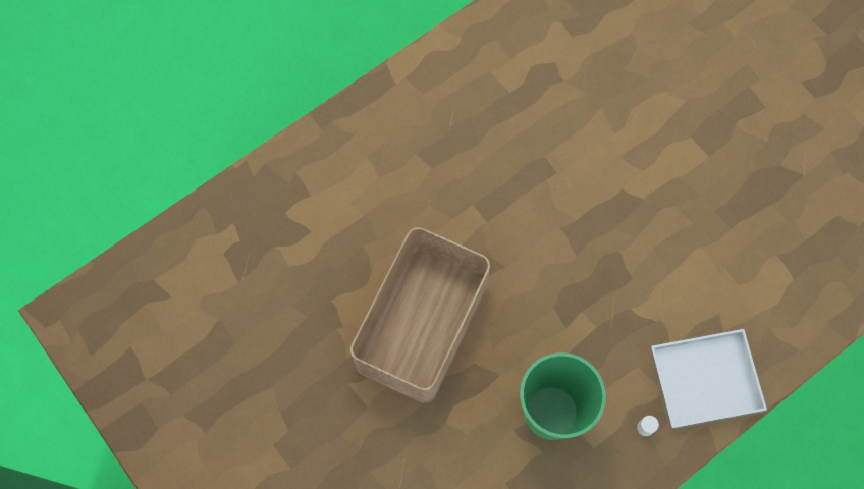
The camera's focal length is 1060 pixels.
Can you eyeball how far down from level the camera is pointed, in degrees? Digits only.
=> 72
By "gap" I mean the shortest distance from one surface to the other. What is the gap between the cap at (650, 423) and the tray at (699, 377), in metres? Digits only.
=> 0.014
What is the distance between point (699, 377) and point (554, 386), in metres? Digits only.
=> 0.144
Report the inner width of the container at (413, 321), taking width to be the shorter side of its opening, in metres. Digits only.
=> 0.083
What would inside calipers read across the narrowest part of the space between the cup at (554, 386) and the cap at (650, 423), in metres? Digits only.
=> 0.054
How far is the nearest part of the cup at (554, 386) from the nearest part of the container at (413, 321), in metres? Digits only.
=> 0.074
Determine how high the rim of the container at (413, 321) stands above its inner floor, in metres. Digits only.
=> 0.069
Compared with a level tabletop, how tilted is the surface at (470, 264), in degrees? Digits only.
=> 90
